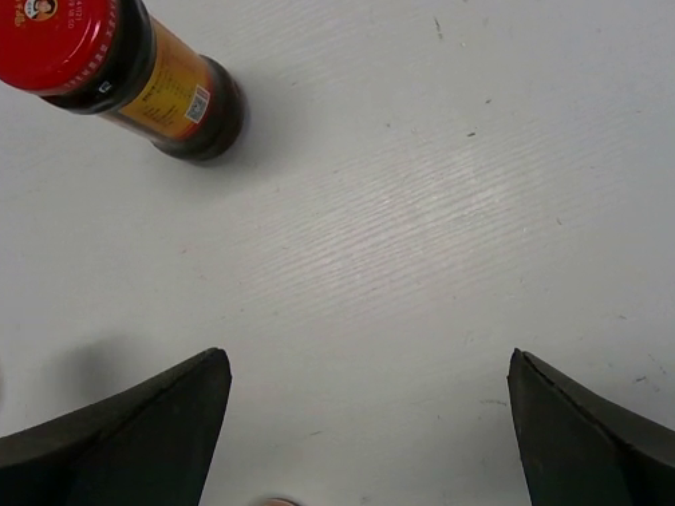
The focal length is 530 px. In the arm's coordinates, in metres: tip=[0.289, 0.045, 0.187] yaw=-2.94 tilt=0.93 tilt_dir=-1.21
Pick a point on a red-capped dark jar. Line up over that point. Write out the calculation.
Red-capped dark jar: pixel (75, 42)
Where the gripper would land: (438, 339)
Offset right in the picture ≈ -0.134 m
Offset up in the picture ≈ 0.125 m
Picture right, in the arm's axes = (cos(yaw), sin(yaw)) = (cos(-2.94), sin(-2.94)) = (-0.980, -0.200)
Picture up, in the arm's axes = (-sin(yaw), cos(yaw)) = (0.200, -0.980)
Move = offset right × picture right + offset up × picture up = -0.134 × (-0.980, -0.200) + 0.125 × (0.200, -0.980) = (0.156, -0.096) m
New position = tip + move = (0.289, 0.045) + (0.156, -0.096) = (0.445, -0.051) m
Length of the move = √(0.156² + (-0.096)²) = 0.183 m
Lined up before the move (within 0.02 m)? 0.183 ≥ 0.02, so no
